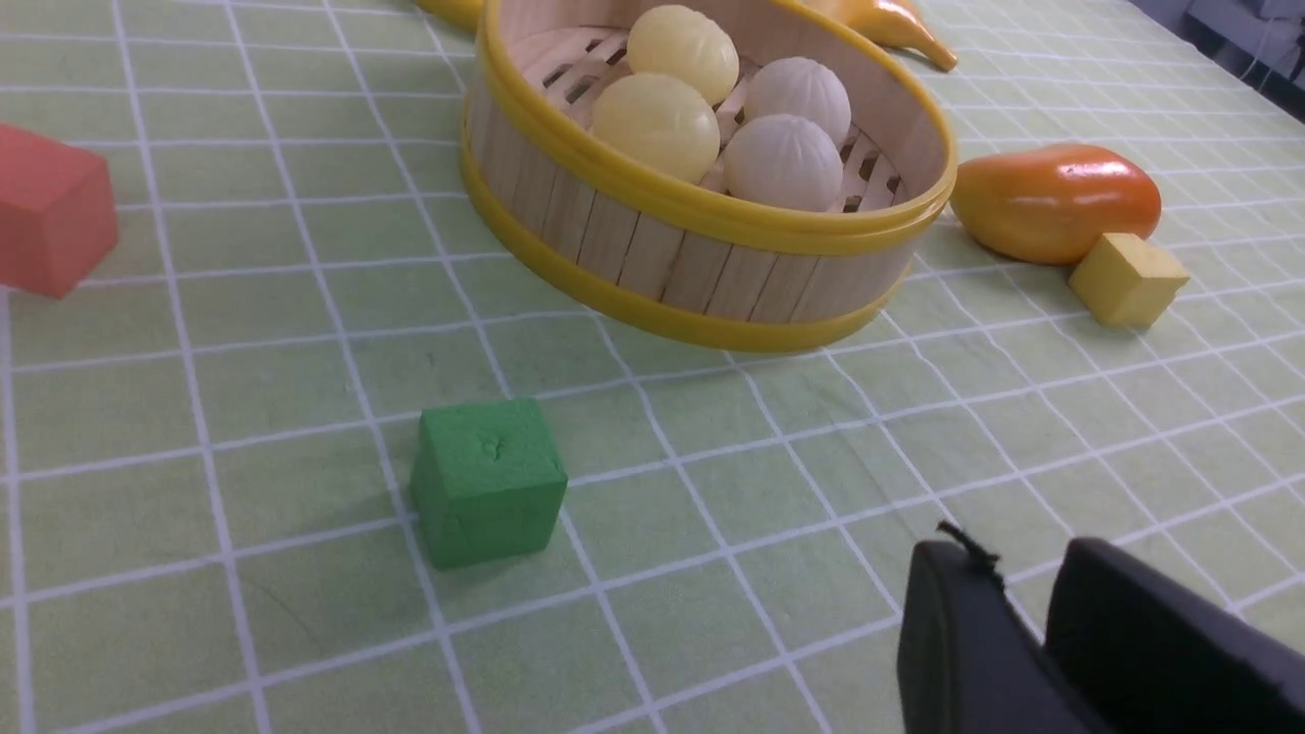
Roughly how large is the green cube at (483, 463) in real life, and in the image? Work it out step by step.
True size: about 4.7 cm
Edge pixels: (472, 403), (502, 557)
Size in the image = sqrt((502 - 472)^2 + (557 - 403)^2) = 157 px
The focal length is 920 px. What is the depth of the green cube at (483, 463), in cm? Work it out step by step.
Distance = focal length * true size / size in the image = 920 * 4.7 / 157 = 27.5 cm
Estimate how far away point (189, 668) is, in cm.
23.1
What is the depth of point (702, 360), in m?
0.371
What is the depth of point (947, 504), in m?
0.354
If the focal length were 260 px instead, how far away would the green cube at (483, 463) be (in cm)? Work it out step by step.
Distance = focal length * true size / size in the image = 260 * 4.7 / 157 = 7.8 cm
